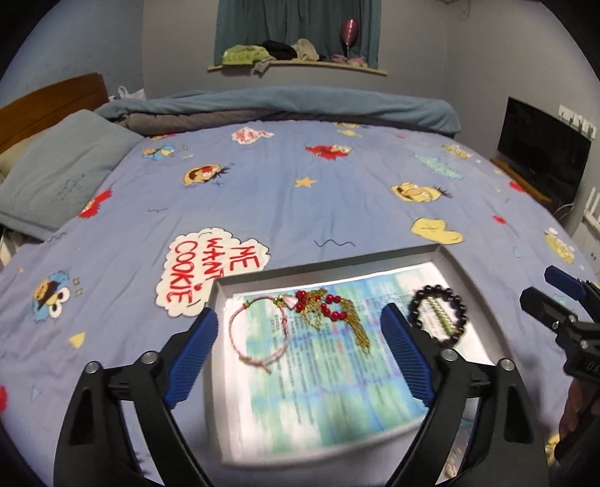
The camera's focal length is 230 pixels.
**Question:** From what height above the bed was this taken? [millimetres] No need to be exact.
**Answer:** Approximately 221 millimetres.

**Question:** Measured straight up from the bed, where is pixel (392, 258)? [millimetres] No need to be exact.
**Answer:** Approximately 22 millimetres.

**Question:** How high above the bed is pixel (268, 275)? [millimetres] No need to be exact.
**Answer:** Approximately 26 millimetres.

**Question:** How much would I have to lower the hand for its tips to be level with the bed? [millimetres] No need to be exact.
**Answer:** Approximately 106 millimetres.

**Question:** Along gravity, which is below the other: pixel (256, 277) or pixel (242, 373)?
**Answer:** Pixel (242, 373).

